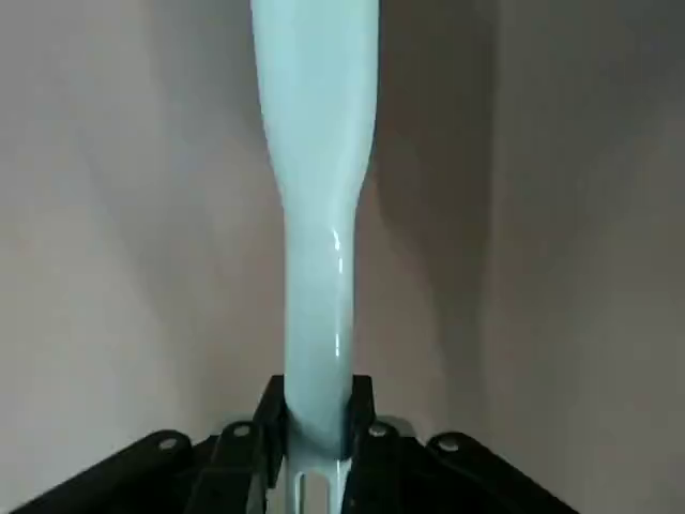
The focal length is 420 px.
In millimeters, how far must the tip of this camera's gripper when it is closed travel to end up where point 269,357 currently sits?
150

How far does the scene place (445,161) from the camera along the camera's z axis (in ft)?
0.719

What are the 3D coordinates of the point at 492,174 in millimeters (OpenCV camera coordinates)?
(78, -47, 218)

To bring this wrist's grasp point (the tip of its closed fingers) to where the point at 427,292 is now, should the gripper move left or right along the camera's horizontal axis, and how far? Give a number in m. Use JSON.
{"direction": "right", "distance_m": 0.059}

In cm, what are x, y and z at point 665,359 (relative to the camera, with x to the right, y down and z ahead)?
(19.3, 5.8, 24.7)

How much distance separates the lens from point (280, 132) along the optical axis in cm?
12.7

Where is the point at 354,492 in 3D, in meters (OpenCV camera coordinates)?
(0.002, 0.043, 0.078)

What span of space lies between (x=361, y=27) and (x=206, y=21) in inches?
5.16

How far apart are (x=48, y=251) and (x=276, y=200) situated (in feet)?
0.589

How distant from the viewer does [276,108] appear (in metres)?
0.126

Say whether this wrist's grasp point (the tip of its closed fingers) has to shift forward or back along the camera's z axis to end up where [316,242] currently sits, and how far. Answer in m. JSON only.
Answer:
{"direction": "back", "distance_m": 0.024}

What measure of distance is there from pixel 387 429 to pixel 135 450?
2.48 inches

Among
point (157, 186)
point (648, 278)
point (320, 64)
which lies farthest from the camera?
point (157, 186)

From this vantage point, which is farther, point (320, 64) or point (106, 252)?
point (106, 252)

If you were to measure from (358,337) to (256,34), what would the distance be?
0.197 meters

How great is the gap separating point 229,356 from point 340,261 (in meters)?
0.202

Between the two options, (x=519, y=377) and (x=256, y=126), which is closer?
(x=256, y=126)

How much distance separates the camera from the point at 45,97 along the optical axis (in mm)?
244

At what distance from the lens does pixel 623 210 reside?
0.700ft

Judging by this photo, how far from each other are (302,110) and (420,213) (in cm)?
12.4

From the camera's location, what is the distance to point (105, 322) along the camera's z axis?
31.3 centimetres

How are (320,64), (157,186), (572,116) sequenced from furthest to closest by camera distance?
(157,186), (572,116), (320,64)

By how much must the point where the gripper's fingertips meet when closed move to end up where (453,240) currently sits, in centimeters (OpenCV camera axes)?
(7.0, -6.3, 8.1)

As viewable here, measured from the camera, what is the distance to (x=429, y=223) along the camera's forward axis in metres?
0.235

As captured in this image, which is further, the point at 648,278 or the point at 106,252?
the point at 106,252

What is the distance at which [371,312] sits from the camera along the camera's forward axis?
0.874 ft

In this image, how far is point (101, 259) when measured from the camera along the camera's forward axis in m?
0.288
